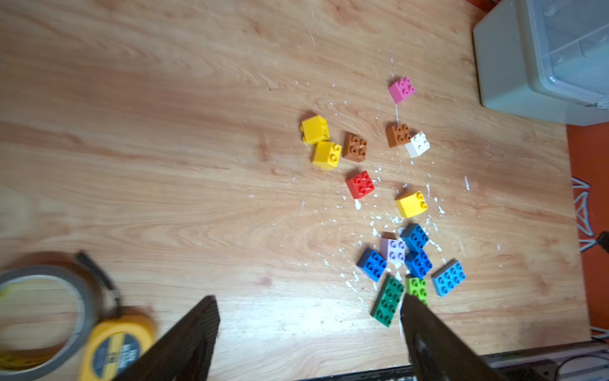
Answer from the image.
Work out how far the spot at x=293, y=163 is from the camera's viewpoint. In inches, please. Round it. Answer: 13 inches
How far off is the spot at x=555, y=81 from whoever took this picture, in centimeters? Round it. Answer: 36 centimeters
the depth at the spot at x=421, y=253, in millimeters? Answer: 352 millimeters
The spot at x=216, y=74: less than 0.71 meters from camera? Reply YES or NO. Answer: YES
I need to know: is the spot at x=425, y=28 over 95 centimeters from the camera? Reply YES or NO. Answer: NO
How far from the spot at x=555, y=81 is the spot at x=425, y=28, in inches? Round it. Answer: 9 inches
